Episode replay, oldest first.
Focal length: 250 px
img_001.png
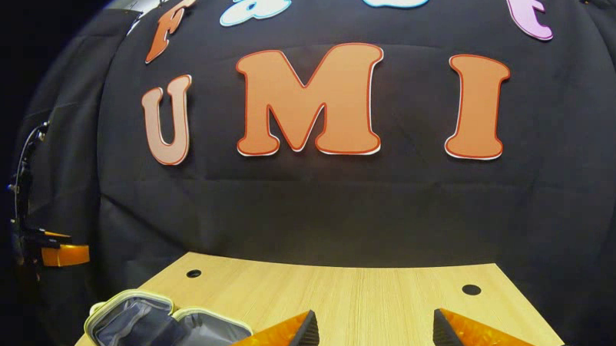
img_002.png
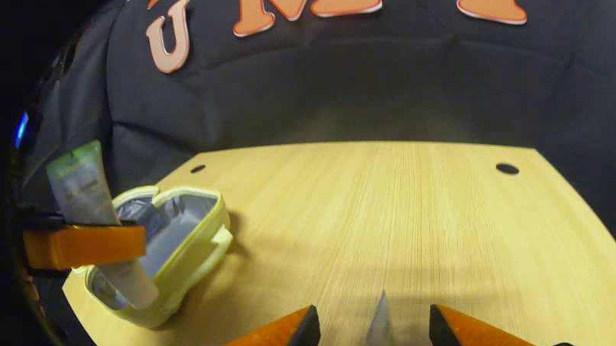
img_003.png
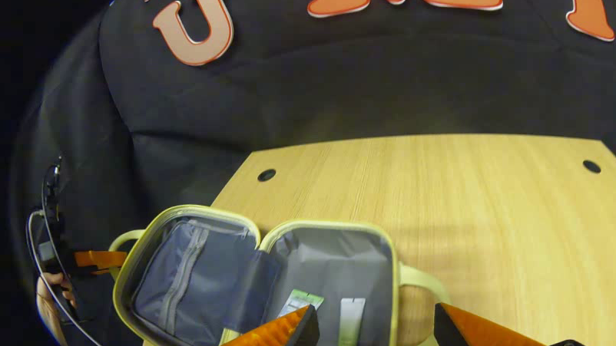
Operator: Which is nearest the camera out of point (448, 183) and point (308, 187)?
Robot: It looks like point (448, 183) is nearer.
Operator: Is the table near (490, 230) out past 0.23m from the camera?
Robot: Yes.
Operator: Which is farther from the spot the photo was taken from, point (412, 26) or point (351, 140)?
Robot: point (351, 140)
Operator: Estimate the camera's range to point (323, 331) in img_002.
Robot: Point (323, 331) in img_002 sits about 0.201m away.
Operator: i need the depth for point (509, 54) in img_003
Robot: The camera is 0.317m from point (509, 54) in img_003.
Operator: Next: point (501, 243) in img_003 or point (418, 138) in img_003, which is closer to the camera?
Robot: Point (501, 243) in img_003, it seems.
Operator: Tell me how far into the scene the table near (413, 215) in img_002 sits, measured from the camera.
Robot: 0.332m, roughly.
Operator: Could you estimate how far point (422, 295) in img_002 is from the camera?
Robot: 0.209m or so.
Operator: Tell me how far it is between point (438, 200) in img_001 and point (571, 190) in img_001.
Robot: Around 0.423m, point to point.
